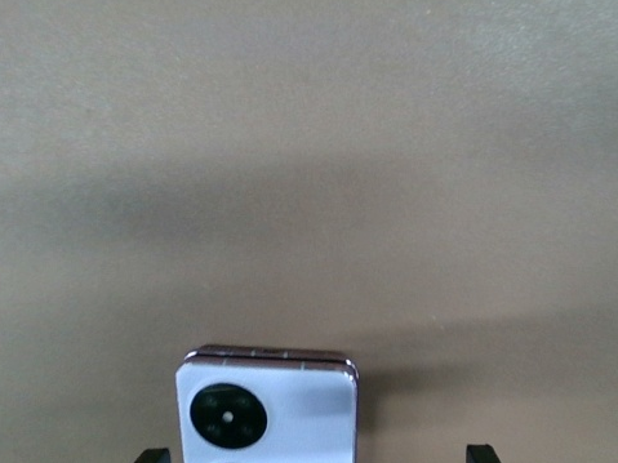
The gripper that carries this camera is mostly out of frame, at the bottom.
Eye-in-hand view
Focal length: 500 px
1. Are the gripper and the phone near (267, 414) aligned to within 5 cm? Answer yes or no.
yes
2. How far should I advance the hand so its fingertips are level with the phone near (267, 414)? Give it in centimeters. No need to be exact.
4 cm
